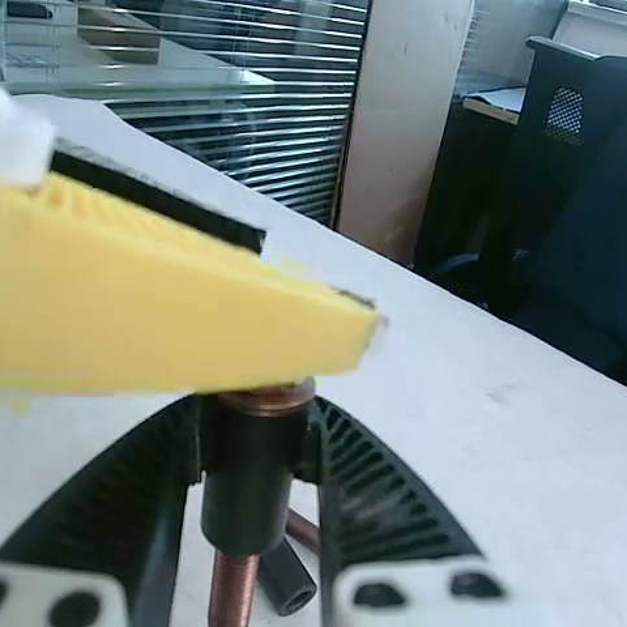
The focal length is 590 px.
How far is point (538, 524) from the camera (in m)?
0.324
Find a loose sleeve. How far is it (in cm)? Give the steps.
Position in the image: (289, 583)
Edges: (264, 591), (304, 566)
Size in pixels = √((304 - 264)² + (591 - 566)²) = 47 px
Actual size ≈ 1.9 cm
Depth = focal length × actual size / size in pixels = 590 × 1.9 / 47 = 23.9 cm
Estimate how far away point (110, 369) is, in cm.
8.5
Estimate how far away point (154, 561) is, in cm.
8.6
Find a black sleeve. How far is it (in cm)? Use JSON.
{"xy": [250, 494], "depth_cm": 12.5}
